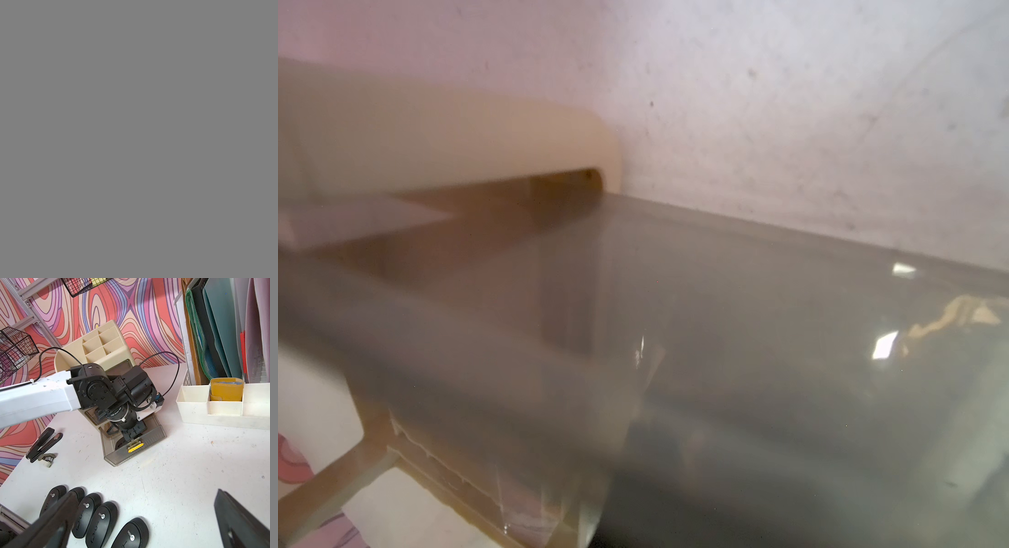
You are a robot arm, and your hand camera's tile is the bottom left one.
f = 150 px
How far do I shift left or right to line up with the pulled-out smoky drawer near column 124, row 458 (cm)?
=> 7.5 cm left
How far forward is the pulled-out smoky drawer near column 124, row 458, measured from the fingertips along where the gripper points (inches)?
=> About 11.7 in
